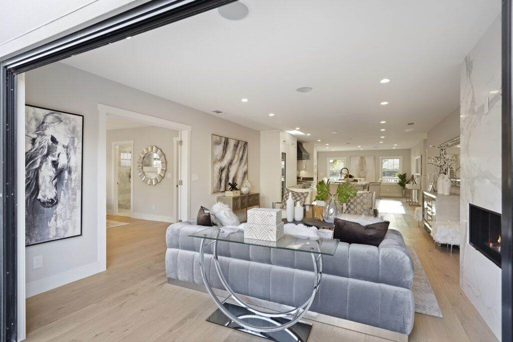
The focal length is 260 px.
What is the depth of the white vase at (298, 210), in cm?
339.3
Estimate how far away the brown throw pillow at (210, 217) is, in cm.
293.8
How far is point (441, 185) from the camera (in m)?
4.750
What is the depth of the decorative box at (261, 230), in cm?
197.4
